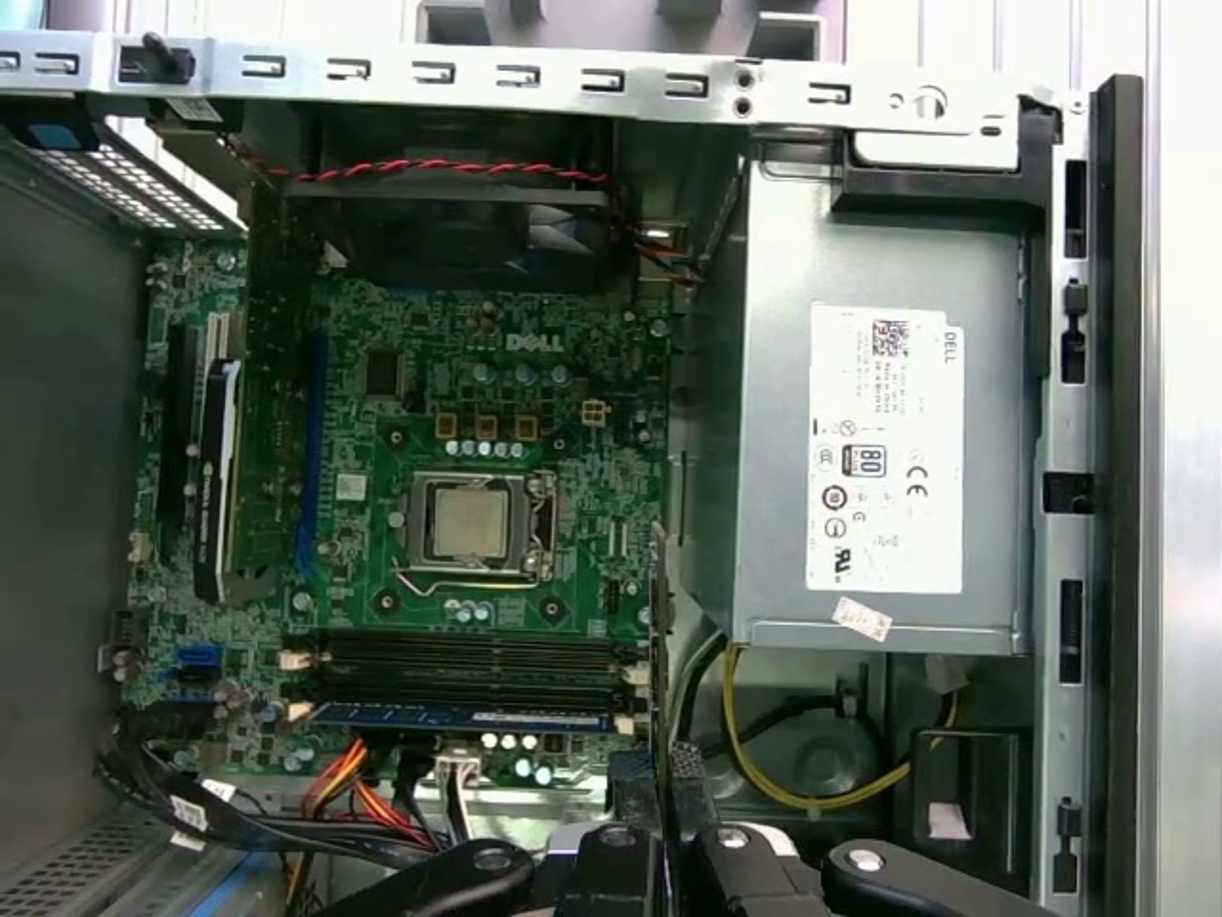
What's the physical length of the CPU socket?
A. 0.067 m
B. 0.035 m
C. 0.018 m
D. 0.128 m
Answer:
A
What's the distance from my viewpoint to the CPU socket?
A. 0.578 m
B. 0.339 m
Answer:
B
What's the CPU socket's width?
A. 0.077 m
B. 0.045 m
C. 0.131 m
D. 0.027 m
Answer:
B
